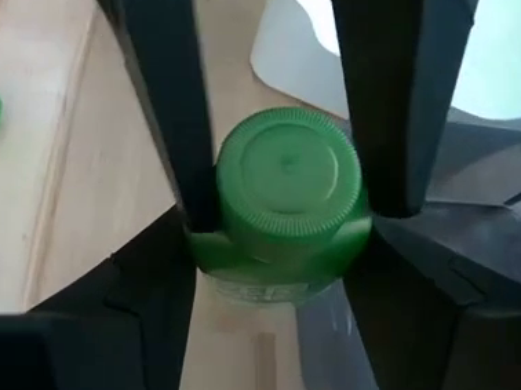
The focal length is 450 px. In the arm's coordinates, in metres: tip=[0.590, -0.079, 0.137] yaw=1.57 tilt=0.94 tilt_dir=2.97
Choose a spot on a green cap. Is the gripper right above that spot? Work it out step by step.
Green cap: pixel (288, 170)
Where the gripper would land: (277, 223)
Offset right in the image ≈ -0.007 m (as if seen from straight overhead; perspective puts the point's pixel right of the landing spot)
Offset up in the image ≈ -0.002 m
Image right, in the arm's axes = (cos(yaw), sin(yaw)) = (cos(1.57), sin(1.57)) = (0.001, 1.000)
Image up, in the arm's axes = (-sin(yaw), cos(yaw)) = (-1.000, 0.001)
Move = offset right × image right + offset up × image up = -0.007 × (0.001, 1.000) + (-0.002) × (-1.000, 0.001) = (0.002, -0.007) m
Goal = tip + move = (0.590, -0.079) + (0.002, -0.007) = (0.592, -0.086) m
Distance to move = √(0.002² + (-0.007)²) = 0.007 m
Lined up (within 0.02 m)? 0.007 < 0.02, so yes
